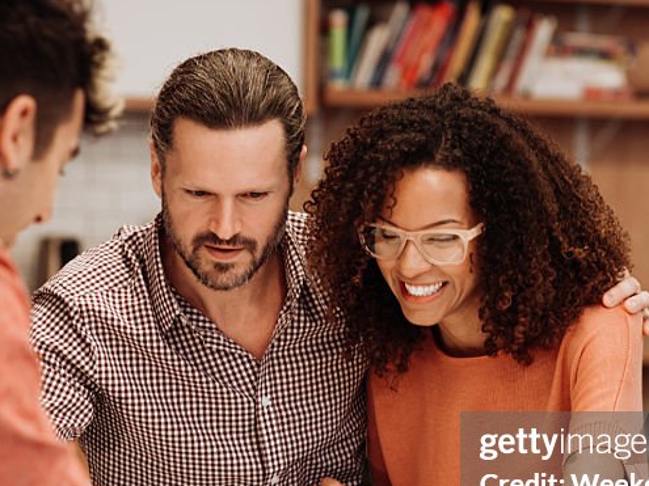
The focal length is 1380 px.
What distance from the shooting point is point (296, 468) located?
2.20 meters

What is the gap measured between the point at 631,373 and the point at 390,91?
2.74m

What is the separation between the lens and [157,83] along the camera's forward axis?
4.41 metres

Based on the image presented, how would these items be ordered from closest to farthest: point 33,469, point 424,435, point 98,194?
1. point 33,469
2. point 424,435
3. point 98,194

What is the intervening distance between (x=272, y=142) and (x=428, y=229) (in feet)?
0.95

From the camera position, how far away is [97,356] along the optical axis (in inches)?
82.8

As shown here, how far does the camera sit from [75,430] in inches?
83.3

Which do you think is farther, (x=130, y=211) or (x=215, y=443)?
(x=130, y=211)

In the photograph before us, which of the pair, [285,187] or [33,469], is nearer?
[33,469]

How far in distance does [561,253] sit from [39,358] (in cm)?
80

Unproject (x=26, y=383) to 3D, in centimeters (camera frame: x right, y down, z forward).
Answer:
(-27, 13, 127)

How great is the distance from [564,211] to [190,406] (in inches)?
25.9

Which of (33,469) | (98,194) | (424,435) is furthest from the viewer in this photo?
(98,194)

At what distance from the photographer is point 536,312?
2012 millimetres

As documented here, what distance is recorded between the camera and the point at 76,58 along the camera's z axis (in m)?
1.45

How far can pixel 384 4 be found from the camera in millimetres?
4801

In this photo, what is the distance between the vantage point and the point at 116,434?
217 cm

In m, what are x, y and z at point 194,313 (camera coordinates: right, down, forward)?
(-0.20, 0.11, 2.16)

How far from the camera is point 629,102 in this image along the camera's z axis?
15.6 feet

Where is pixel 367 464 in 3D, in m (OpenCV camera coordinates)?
(0.07, 0.37, 2.29)

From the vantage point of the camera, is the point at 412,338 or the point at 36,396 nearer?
the point at 36,396

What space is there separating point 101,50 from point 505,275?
784mm

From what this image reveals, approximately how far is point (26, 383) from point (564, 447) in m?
0.93
